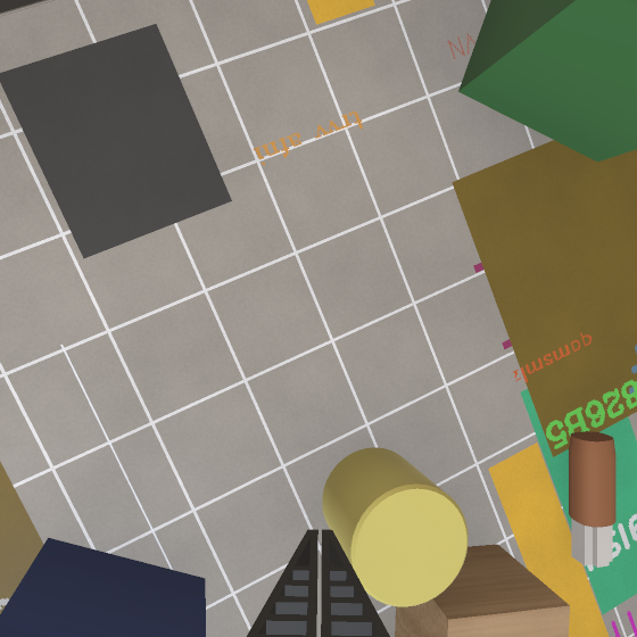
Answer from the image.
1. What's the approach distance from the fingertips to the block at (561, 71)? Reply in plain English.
Something like 3.1 cm.
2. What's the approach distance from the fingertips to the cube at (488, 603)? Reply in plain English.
1.6 cm in the pointing direction.
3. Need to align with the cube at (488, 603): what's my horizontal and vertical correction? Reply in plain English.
That's 4.9 cm right and 2.7 cm down.
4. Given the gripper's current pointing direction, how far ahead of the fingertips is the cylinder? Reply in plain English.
It's 0.8 cm.
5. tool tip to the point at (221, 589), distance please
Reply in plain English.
About 5.6 cm from the point at (221, 589).
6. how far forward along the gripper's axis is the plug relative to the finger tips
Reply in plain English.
About 4.8 cm, forward only.
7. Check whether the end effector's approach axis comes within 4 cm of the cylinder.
yes
